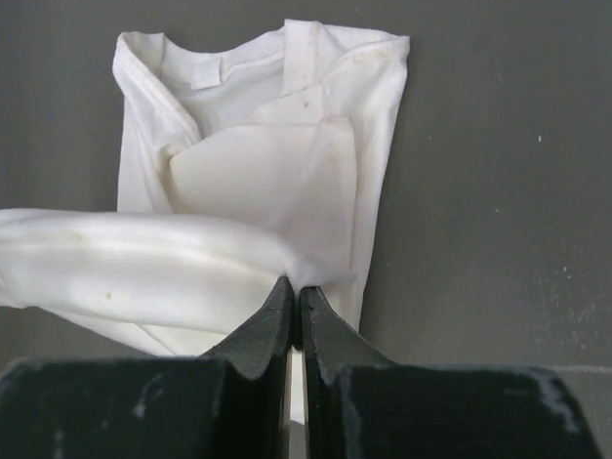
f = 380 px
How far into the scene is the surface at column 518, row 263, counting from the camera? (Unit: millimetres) Around 243 millimetres.
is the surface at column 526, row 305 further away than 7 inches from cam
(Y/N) Y.
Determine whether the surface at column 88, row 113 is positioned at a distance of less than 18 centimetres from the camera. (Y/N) N.
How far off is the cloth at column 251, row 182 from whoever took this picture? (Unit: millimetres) Around 304 millimetres.
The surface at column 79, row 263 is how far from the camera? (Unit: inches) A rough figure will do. Around 8 inches.
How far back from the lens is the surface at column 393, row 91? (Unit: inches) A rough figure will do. Around 11 inches.
